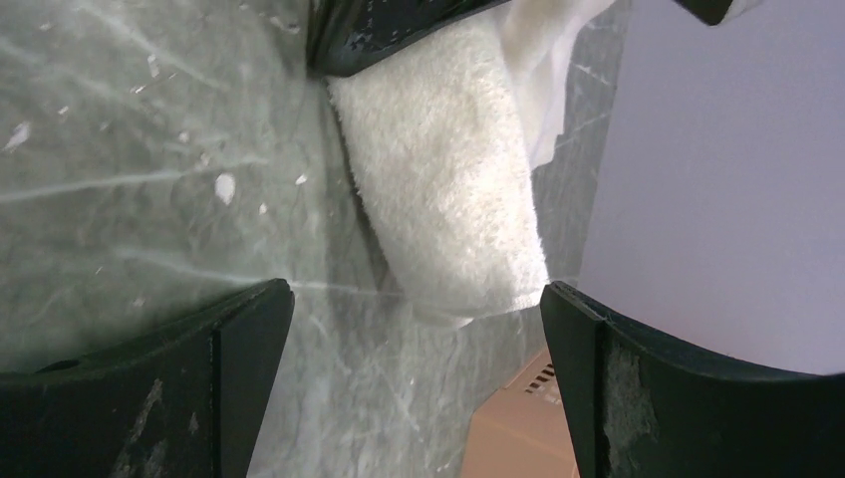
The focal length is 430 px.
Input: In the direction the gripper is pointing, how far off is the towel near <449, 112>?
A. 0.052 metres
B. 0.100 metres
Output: A
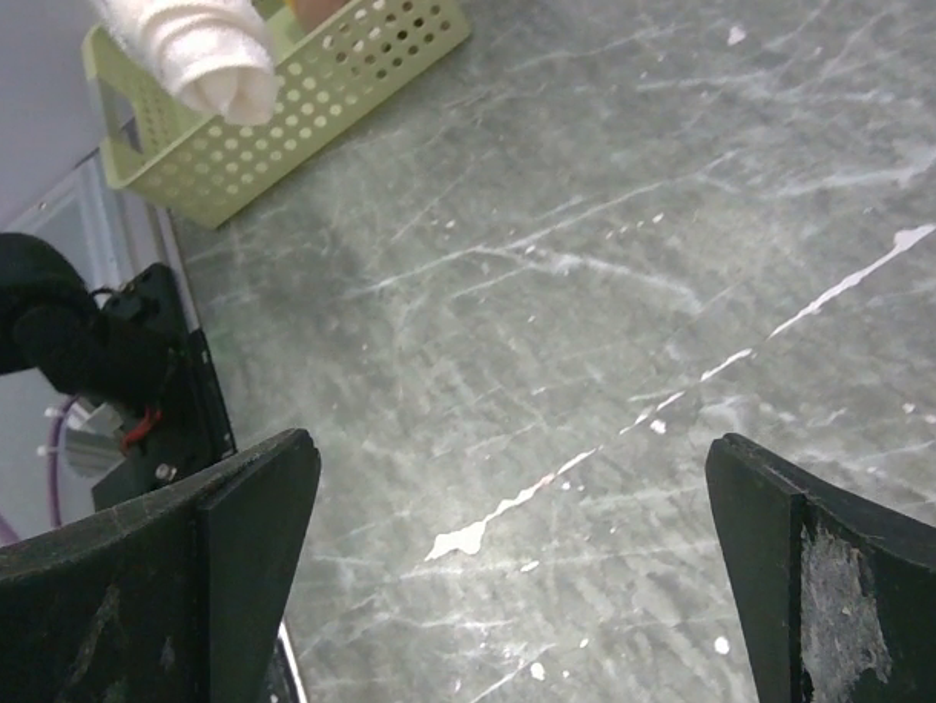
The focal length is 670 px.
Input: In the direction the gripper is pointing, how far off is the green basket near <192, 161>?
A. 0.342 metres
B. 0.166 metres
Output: A
